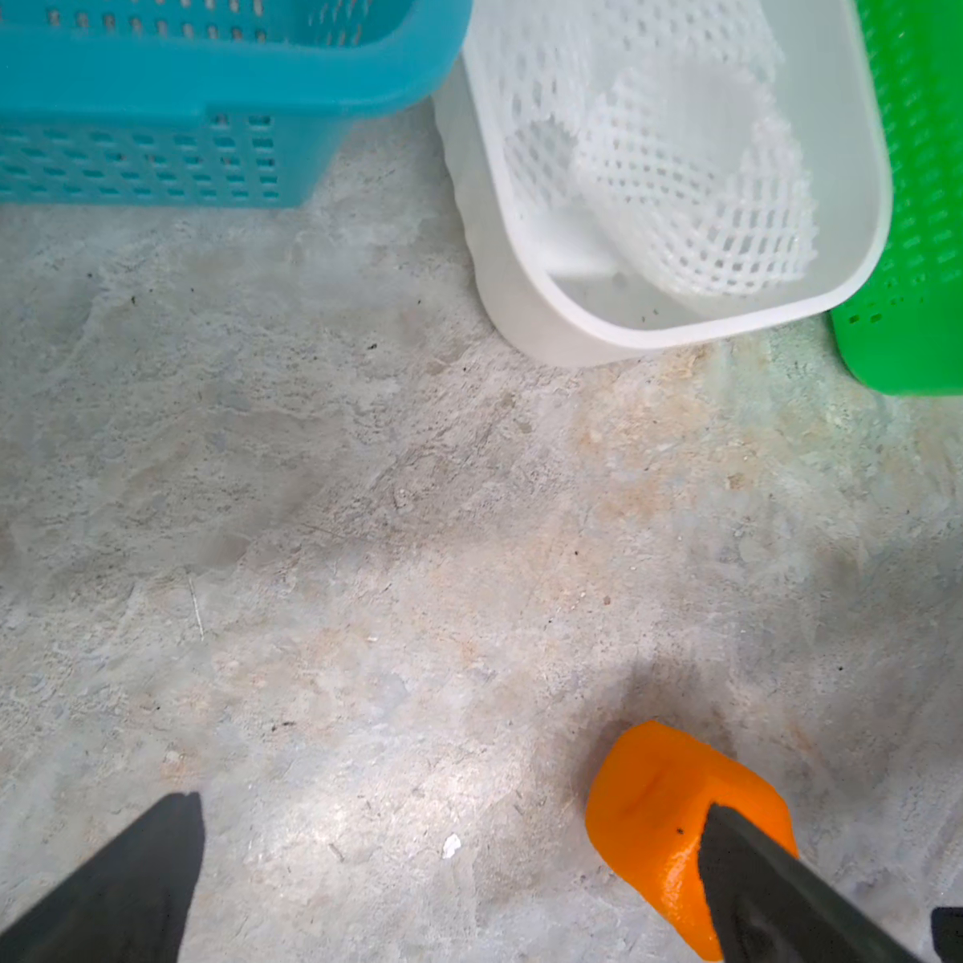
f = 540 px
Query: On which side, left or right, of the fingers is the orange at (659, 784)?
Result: right
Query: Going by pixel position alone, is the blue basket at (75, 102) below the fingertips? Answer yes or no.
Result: no
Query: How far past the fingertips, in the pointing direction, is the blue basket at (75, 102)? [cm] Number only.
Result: 6.4
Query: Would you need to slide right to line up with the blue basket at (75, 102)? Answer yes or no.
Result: no
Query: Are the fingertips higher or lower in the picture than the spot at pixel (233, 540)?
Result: lower
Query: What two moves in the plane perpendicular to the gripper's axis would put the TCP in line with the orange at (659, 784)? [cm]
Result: right by 7.5 and down by 8.9
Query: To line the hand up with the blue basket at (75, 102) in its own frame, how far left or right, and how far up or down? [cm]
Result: left by 7.4 and up by 10.7
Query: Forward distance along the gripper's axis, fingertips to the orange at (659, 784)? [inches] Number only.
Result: 2.8
